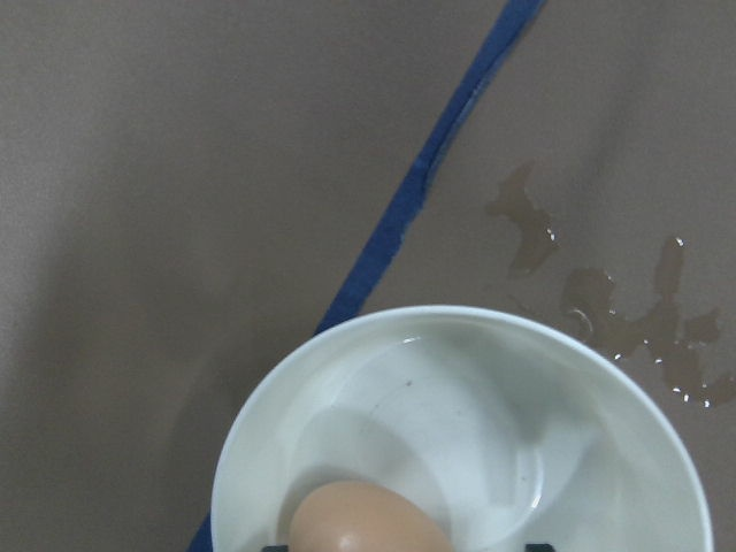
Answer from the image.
Looking at this photo, what's the depth of the wet stain seen at (608, 304), in centimetres? Return JSON. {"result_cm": 16.3}
I need to know: is the egg seen at (365, 523) over 31 cm from the camera? Return JSON. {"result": false}
Need depth of the point at (75, 169) from the camera. [centimetres] Return JSON. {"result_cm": 18.8}
